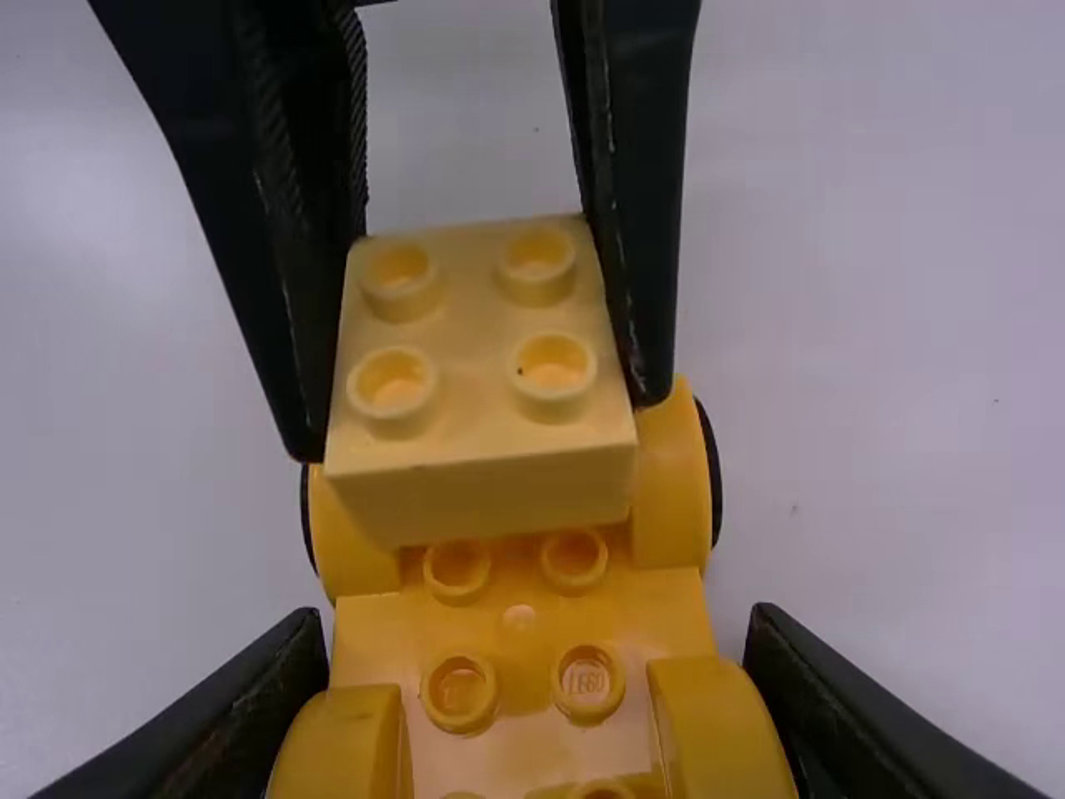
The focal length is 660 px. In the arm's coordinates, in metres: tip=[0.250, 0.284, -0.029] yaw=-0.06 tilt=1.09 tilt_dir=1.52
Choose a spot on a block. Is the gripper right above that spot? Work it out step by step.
Block: pixel (483, 411)
Spot straight below the gripper: (539, 646)
Error right in the picture ~ -0.005 m
Error up in the picture ~ 0.014 m
Picture right, in the arm's axes = (cos(yaw), sin(yaw)) = (cos(-0.06), sin(-0.06)) = (0.998, -0.060)
Picture up, in the arm's axes = (-sin(yaw), cos(yaw)) = (0.060, 0.998)
Move = error right * picture right + error up * picture up = -0.005 * (0.998, -0.060) + 0.014 * (0.060, 0.998) = (-0.004, 0.014) m
New position = tip + move = (0.250, 0.284) + (-0.004, 0.014) = (0.246, 0.298) m
Length of the move = sqrt((-0.004)**2 + 0.014**2) = 0.015 m
Lined up (within 0.02 m)? 0.015 < 0.02, so yes
